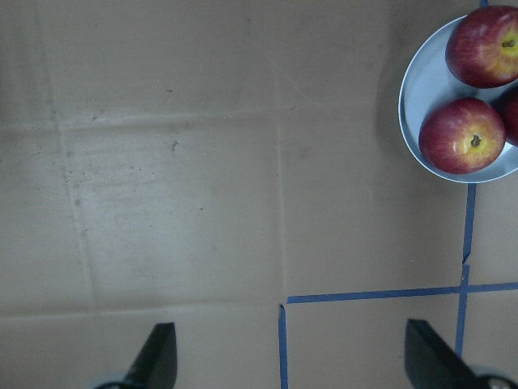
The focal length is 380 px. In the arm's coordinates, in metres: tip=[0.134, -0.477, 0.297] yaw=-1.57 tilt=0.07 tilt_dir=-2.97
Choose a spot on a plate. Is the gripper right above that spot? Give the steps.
Plate: at (429, 85)
Where the gripper would land: (269, 201)
Error right in the image ≈ 0.180 m
Error up in the image ≈ 0.131 m
Image right, in the arm's axes = (cos(yaw), sin(yaw)) = (cos(-1.57), sin(-1.57)) = (0.001, -1.000)
Image up, in the arm's axes = (-sin(yaw), cos(yaw)) = (1.000, 0.001)
Move = error right · image right + error up · image up = 0.180 · (0.001, -1.000) + 0.131 · (1.000, 0.001) = (0.131, -0.180) m
Target = tip + move = (0.134, -0.477) + (0.131, -0.180) = (0.265, -0.657) m
Length of the move = √(0.131² + (-0.180)²) = 0.223 m
Lined up (within 0.02 m)? 0.223 ≥ 0.02, so no
